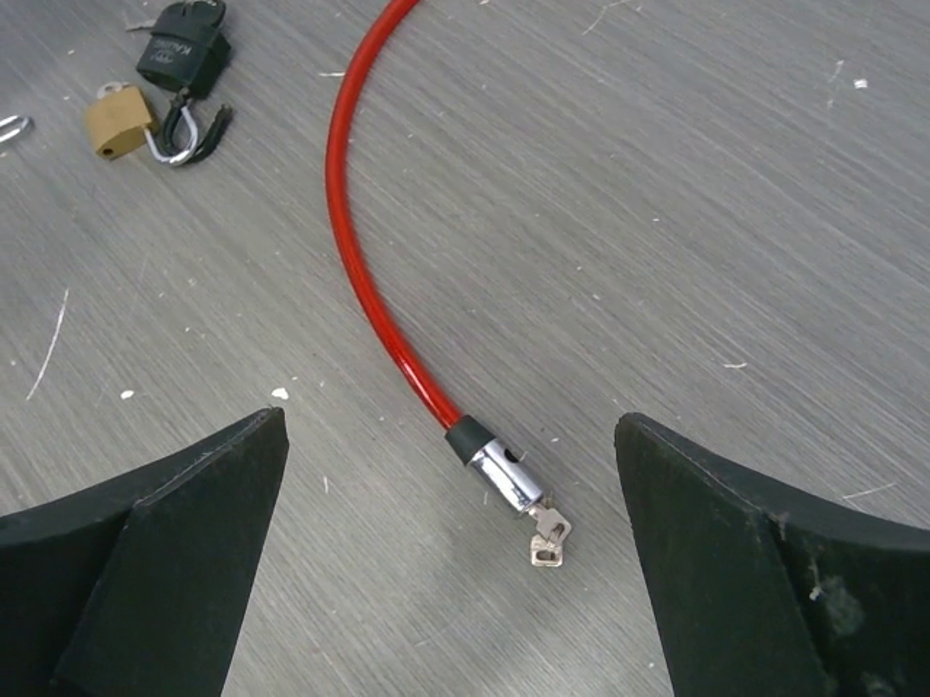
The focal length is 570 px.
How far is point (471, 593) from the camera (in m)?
0.312
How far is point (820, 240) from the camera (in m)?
0.341
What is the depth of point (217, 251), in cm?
39.2
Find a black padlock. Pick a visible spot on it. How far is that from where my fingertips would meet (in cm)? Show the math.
Where the fingertips would meet: at (448, 423), depth ≈ 14.9 cm
Black padlock: at (185, 57), depth ≈ 41.0 cm
Ahead = object depth - fingertip depth = 41.0 - 14.9 = 26.1 cm
Right of the fingertips ≈ -19.5 cm
Down from the fingertips ≈ -23.4 cm
Straight-line distance = √(ahead² + right² + down²) = √(26.1² + (-19.5)² + (-23.4)²) = 40.1 cm
